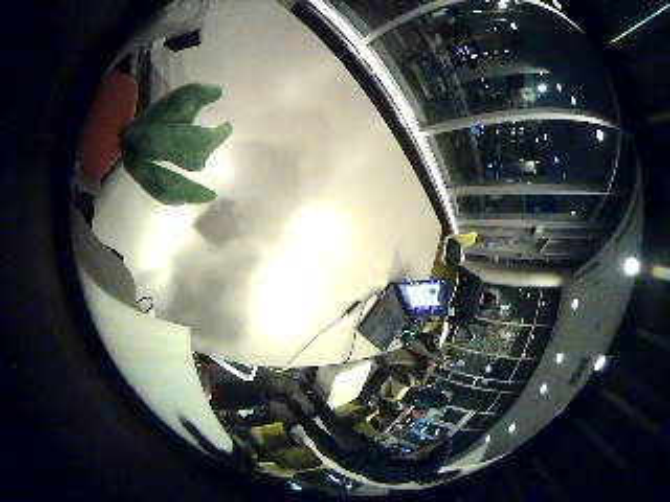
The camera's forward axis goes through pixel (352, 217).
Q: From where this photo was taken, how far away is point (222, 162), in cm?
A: about 24 cm
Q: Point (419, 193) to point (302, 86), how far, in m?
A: about 0.75 m
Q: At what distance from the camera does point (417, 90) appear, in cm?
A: about 162 cm
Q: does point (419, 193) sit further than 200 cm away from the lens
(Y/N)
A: N
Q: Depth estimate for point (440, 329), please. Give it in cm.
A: about 230 cm
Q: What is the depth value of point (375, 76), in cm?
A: about 116 cm
